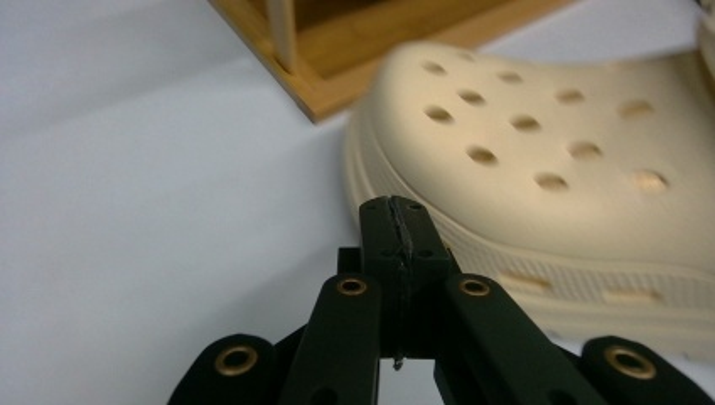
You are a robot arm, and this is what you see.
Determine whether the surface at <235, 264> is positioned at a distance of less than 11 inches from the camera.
yes
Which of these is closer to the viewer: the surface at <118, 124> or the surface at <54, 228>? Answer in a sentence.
The surface at <54, 228> is closest.
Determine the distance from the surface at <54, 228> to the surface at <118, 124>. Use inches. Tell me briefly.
Roughly 2.6 inches in a straight line.
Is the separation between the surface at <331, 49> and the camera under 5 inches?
no
